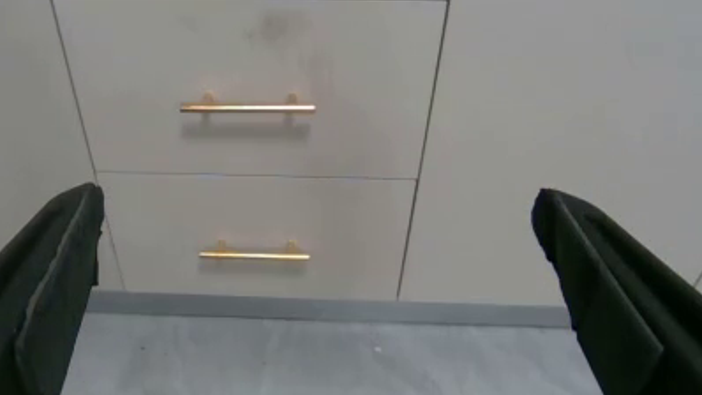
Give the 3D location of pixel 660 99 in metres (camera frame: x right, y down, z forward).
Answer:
(0.350, -0.111, 0.709)

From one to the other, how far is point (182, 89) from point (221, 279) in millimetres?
333

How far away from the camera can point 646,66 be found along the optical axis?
0.679 m

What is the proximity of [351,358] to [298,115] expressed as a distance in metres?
0.416

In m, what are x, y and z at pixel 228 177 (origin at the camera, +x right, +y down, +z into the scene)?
(-0.161, -0.026, 0.739)

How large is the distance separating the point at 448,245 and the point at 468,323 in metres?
0.196

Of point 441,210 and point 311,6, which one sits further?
point 441,210

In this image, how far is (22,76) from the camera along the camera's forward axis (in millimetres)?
626

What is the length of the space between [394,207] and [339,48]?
24.1 centimetres

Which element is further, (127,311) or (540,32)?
(127,311)

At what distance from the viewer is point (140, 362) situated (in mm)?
854

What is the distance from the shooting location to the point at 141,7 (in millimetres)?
587

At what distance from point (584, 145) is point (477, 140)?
0.133m

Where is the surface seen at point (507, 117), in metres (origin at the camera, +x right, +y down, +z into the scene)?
(0.181, -0.094, 0.709)

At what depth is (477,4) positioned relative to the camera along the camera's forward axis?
24.29 inches

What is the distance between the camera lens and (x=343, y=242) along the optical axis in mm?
825

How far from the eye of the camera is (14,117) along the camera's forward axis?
659 mm

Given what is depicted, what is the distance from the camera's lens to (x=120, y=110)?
0.664m

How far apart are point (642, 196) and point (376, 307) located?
410 mm

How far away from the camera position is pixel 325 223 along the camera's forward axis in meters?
0.798
